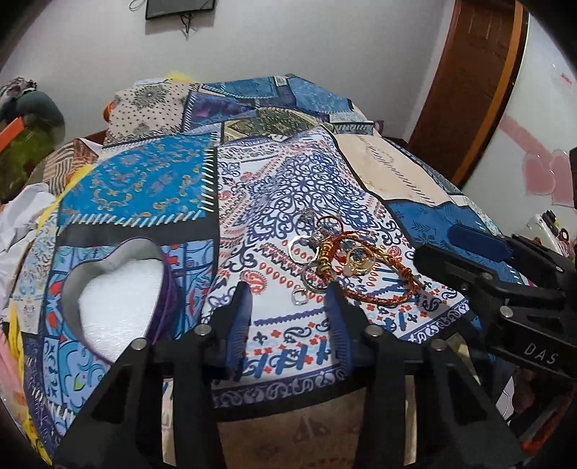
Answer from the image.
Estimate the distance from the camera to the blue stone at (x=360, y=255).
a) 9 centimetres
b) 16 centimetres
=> b)
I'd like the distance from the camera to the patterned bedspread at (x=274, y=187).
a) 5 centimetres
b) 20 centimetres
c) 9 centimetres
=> b)
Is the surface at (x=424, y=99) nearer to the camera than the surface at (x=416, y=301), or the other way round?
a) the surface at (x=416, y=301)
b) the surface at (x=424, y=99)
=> a)
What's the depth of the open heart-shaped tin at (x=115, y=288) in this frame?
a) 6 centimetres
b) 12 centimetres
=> b)
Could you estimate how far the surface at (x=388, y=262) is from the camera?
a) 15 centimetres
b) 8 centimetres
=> a)
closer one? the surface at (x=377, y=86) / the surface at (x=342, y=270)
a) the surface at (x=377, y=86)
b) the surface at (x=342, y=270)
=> b)
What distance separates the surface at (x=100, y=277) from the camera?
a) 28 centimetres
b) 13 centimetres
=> b)
